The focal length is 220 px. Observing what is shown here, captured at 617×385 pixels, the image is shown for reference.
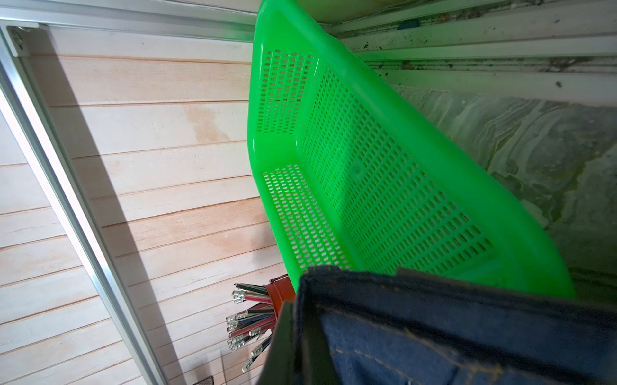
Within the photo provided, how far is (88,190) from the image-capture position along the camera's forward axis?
33.8 centimetres

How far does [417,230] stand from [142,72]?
1.324 ft

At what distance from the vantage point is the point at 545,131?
0.134m

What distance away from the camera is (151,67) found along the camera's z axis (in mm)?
308

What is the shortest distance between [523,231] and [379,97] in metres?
0.087

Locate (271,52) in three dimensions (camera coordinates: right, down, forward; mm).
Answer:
(-34, -176, 297)

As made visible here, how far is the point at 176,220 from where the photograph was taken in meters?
0.418

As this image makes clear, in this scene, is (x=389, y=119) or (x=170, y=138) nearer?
(x=389, y=119)

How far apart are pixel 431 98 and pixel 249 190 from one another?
0.352m

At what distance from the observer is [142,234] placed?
1.320 ft

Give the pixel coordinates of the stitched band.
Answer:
(433, 333)

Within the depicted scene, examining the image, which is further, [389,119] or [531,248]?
[389,119]

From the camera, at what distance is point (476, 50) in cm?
17.3

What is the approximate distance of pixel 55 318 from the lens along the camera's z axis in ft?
1.313

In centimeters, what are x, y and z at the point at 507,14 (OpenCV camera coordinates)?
(16.1, -12.4, 16.3)

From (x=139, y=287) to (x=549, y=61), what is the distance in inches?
24.94

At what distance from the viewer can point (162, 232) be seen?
1.367ft

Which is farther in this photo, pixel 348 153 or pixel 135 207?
pixel 135 207
